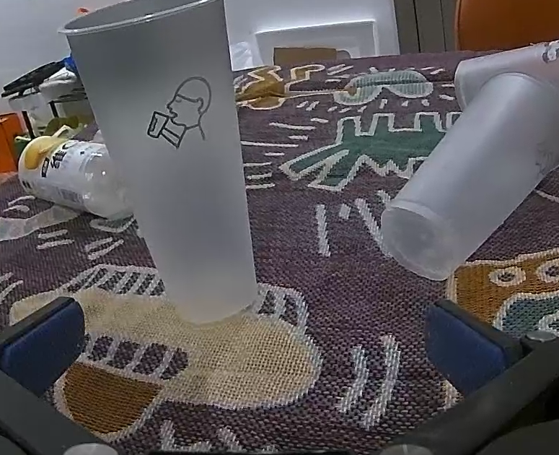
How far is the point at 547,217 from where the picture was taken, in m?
Depth: 0.328 m.

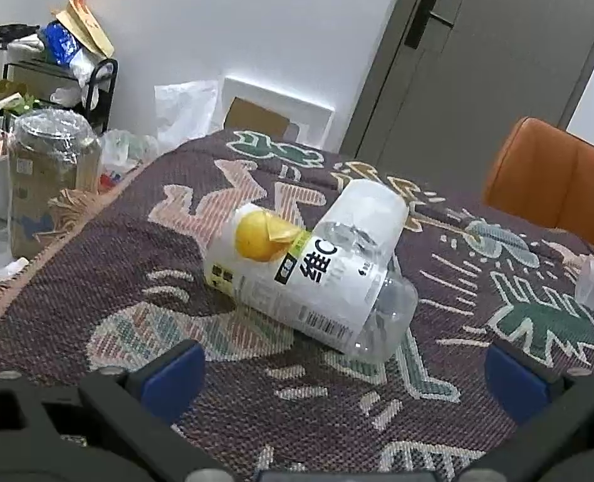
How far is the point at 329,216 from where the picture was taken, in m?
Depth: 0.338 m.

